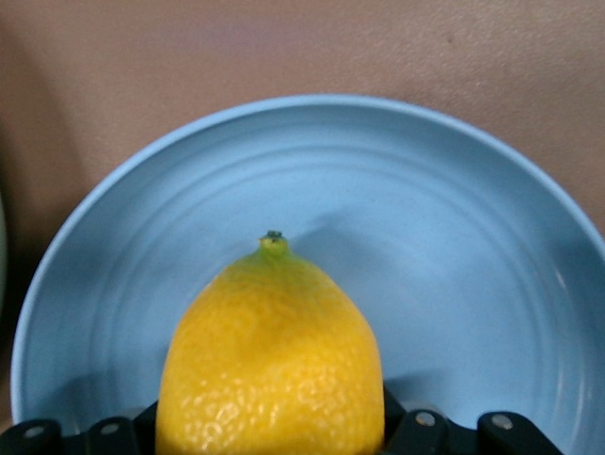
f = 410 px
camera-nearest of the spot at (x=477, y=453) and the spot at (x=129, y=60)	the spot at (x=477, y=453)
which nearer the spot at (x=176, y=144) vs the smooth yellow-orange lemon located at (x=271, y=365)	the smooth yellow-orange lemon located at (x=271, y=365)
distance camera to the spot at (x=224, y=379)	0.09 m
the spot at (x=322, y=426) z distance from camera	0.09 m
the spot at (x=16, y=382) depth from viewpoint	0.13 m
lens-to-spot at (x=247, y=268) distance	0.11 m
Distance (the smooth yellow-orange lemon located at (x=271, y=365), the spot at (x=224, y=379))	0.01 m
